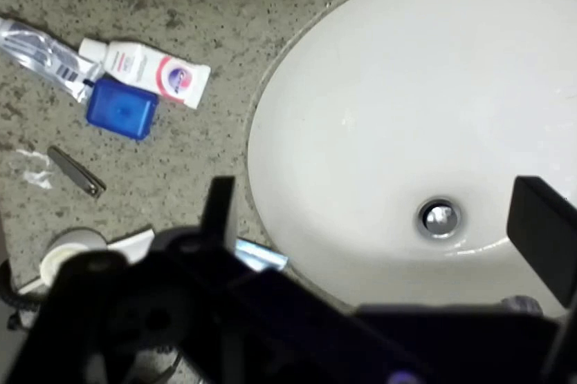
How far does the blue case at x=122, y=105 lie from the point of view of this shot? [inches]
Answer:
Depth: 16.2 inches.
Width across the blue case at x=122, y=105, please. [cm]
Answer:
About 5.2 centimeters, judging by the image.
